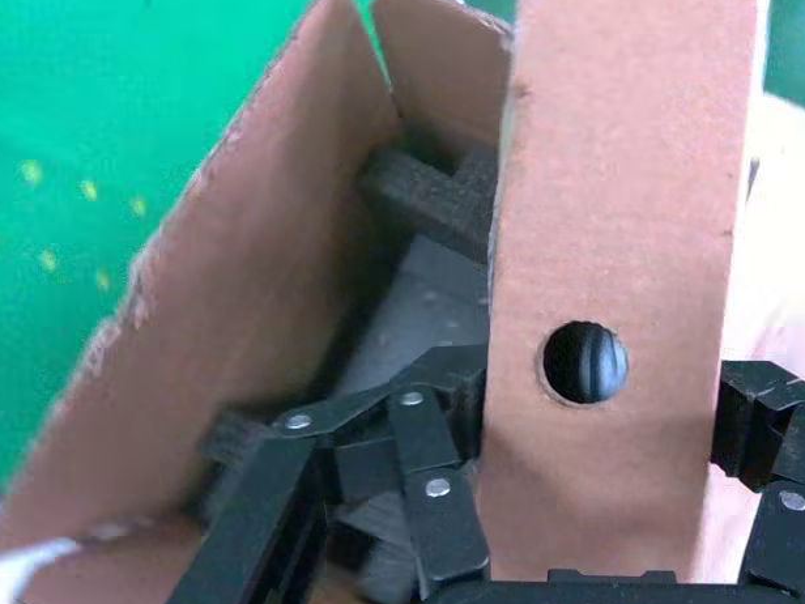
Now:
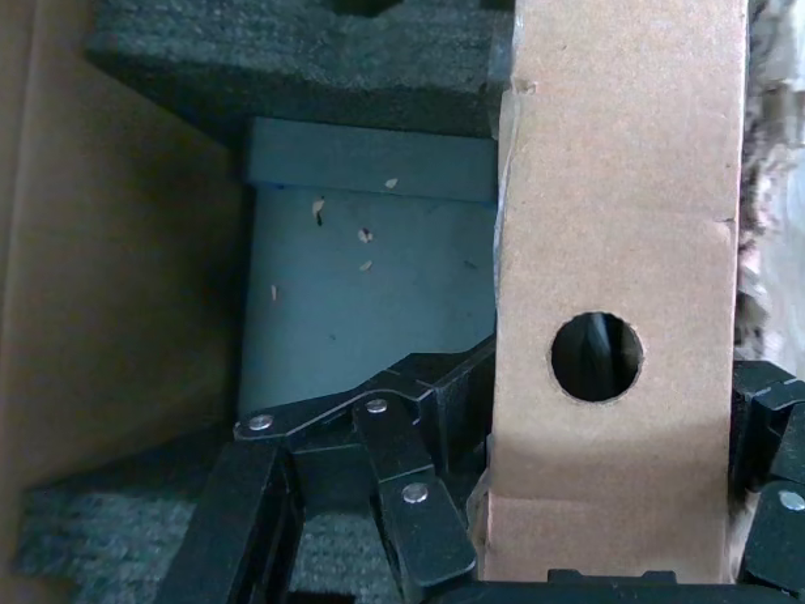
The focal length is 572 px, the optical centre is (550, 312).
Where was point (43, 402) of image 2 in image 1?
[247, 356]
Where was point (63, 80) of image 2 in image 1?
[341, 191]
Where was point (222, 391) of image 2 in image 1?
[315, 386]
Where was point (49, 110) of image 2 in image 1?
[328, 205]
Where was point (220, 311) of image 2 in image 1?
[336, 335]
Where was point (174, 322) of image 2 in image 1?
[312, 332]
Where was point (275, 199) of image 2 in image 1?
[406, 283]
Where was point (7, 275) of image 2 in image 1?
[273, 283]
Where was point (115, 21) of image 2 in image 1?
[382, 173]
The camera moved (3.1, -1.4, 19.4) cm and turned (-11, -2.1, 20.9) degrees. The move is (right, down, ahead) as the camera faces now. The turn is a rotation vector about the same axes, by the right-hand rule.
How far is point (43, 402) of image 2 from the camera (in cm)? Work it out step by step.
Same point in image 1: (247, 356)
Lens distortion: small
Corrected for the turn = (247, 356) rotated by (11, 2.1, -20.9) degrees = (292, 347)
Disparity in x = 292 - 43 = 249 px
Pixels from centre = 292 - 550 = -258 px
Depth = (focal length * move right - pixels from centre * move ahead) / disparity = (572 * 3.1 - (-258) * 19.4) / 249 = (1773.2 - (-5005.2)) / 249 = 6778.4 / 249 = 27.2 cm
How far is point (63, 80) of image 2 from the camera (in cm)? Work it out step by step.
Same point in image 1: (341, 191)
Lens distortion: small
Corrected for the turn = (341, 191) rotated by (11, 2.1, -20.9) degrees = (304, 159)
Disparity in x = 304 - 63 = 241 px
Pixels from centre = 304 - 550 = -246 px
Depth = (focal length * move right - pixels from centre * move ahead) / disparity = (572 * 3.1 - (-246) * 19.4) / 241 = (1773.2 - (-4772.4)) / 241 = 6545.6 / 241 = 27.2 cm
